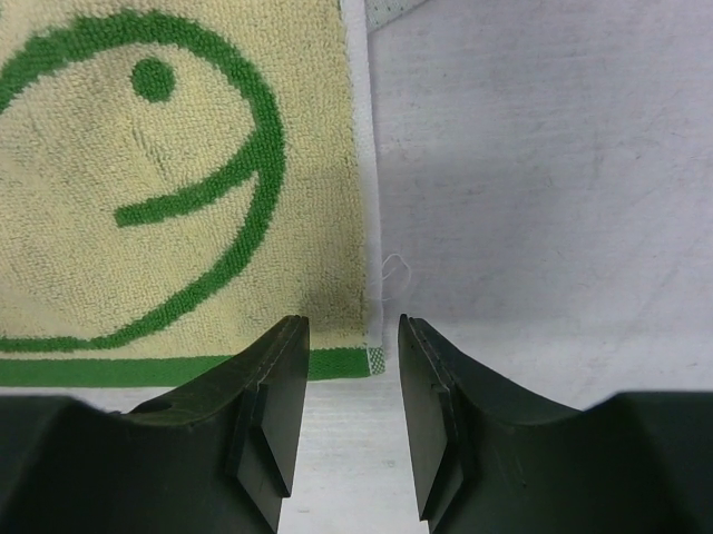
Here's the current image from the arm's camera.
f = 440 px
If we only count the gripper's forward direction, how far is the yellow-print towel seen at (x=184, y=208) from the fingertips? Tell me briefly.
Roughly 2.2 cm ahead of the tips.
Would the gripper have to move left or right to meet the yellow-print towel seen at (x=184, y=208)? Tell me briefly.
The yellow-print towel seen at (x=184, y=208)? left.
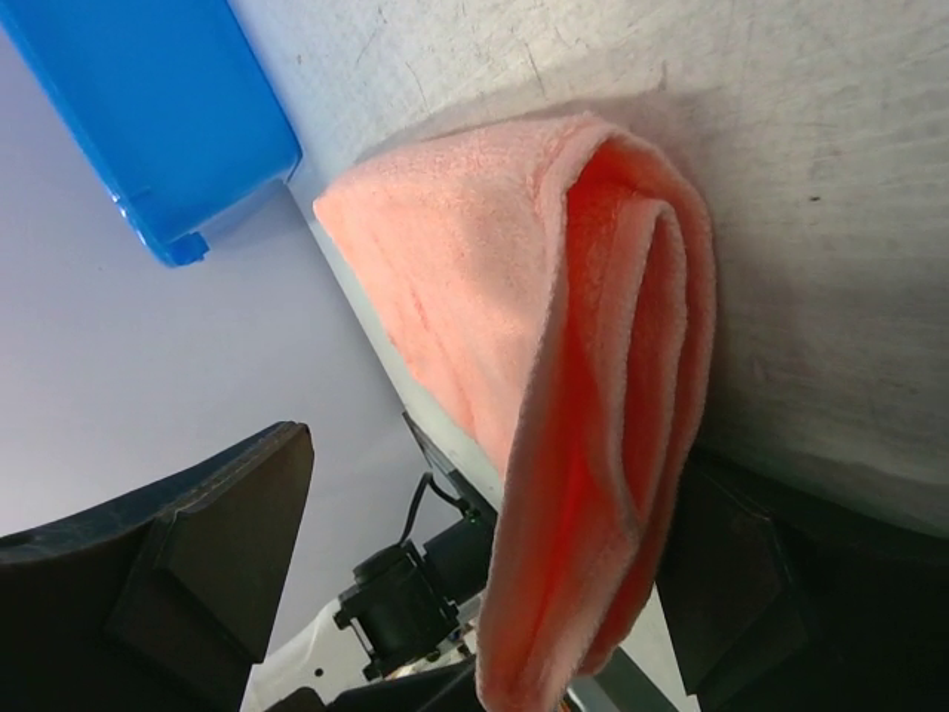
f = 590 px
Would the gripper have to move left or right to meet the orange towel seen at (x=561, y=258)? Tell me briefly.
The orange towel seen at (x=561, y=258)? right.
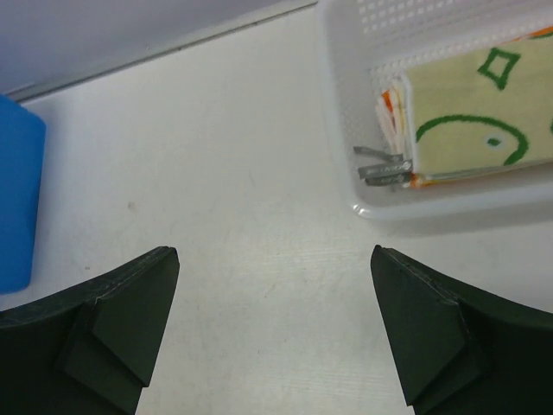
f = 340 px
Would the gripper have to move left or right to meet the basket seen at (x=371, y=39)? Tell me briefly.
The basket seen at (x=371, y=39)? right.
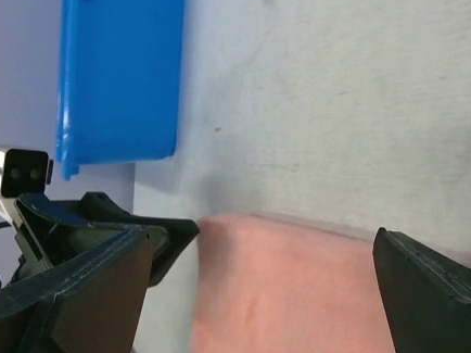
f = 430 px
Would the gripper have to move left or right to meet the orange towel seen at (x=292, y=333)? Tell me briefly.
The orange towel seen at (x=292, y=333)? right.
